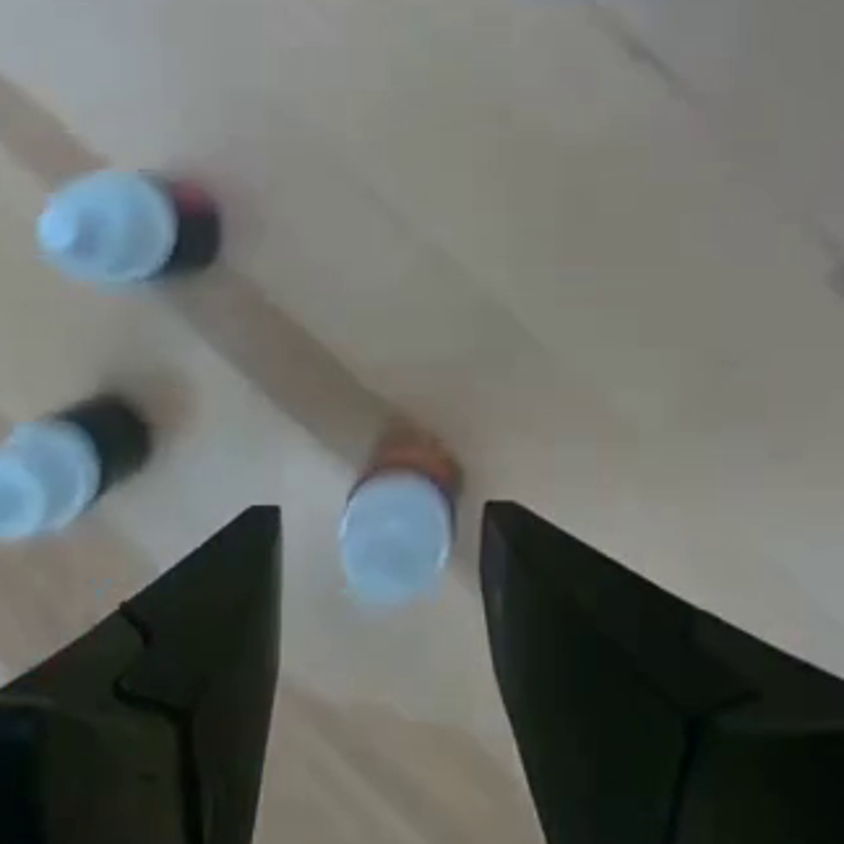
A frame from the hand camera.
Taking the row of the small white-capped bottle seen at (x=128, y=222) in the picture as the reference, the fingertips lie below it.
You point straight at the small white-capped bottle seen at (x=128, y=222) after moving 38 millimeters left and 37 millimeters up.
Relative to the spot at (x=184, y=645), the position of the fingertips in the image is higher.
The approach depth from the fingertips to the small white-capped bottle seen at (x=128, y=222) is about 33 millimeters.
